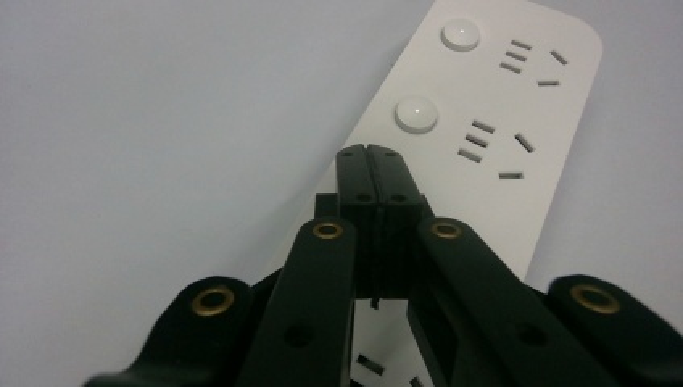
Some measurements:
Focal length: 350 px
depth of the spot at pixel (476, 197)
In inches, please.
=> 4.2
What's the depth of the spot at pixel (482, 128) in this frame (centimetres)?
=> 11.8
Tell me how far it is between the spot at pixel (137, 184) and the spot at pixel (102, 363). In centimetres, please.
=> 6.9
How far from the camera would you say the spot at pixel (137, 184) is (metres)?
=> 0.147
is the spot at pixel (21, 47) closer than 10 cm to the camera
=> No.
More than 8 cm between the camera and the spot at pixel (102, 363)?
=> Yes.
